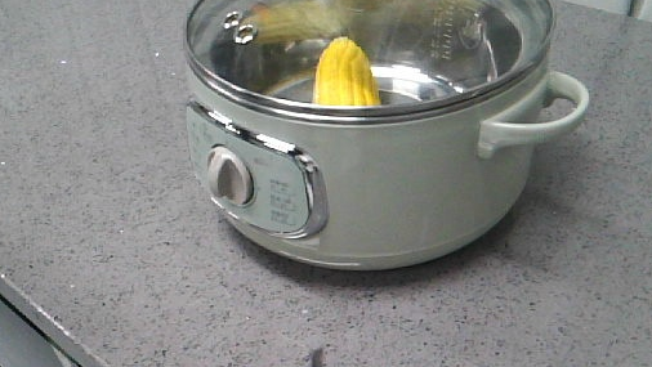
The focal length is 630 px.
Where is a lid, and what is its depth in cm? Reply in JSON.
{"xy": [449, 27], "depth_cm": 47.9}
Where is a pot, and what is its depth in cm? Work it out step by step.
Position in the image: (394, 180)
Edges: (187, 112), (584, 112)
Size in the image = 584 - 187 = 397 px
Physical size ~ 23.4 cm
Depth = focal length * physical size / size in the image = 630 * 23.4 / 397 = 37.1 cm
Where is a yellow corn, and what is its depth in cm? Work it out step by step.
Position in the image: (345, 84)
Edges: (316, 71), (370, 71)
Size in the image = 370 - 316 = 54 px
Physical size ~ 4.1 cm
Depth = focal length * physical size / size in the image = 630 * 4.1 / 54 = 47.8 cm
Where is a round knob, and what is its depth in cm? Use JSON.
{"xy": [228, 175], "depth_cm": 39.4}
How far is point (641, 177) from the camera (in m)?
0.495
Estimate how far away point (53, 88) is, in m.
0.655
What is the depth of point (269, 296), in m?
0.434
